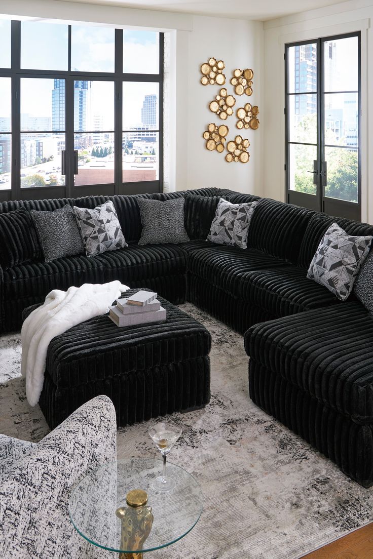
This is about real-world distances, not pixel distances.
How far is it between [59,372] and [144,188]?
459cm

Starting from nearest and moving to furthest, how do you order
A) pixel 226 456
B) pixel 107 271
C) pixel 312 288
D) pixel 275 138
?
pixel 226 456 < pixel 312 288 < pixel 107 271 < pixel 275 138

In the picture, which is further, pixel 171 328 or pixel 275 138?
pixel 275 138

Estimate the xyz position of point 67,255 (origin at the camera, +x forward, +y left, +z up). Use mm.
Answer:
(4637, 958, 190)

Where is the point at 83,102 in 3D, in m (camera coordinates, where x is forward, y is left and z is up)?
(6.50, 1.16, 2.00)

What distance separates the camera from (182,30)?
6.55m

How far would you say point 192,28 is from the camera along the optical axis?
6617mm

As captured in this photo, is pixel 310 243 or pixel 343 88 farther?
pixel 343 88

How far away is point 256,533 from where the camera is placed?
2209 mm

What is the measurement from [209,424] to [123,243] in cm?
229

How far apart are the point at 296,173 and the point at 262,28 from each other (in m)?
1.87

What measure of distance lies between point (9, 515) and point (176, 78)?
610cm

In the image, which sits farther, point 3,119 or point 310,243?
point 3,119

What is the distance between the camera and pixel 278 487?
2.49 meters

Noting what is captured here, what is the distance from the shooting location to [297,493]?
2443 mm

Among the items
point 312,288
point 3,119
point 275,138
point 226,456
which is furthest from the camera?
point 275,138

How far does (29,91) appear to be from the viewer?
6.14 m

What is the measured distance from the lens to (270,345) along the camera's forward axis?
2957 mm

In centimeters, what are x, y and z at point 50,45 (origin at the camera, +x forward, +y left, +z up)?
(615, 145, 250)

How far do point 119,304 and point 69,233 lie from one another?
1661mm

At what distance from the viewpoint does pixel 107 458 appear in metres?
1.67

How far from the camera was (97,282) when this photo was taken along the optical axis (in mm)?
4496

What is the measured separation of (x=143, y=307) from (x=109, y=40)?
4.42 m
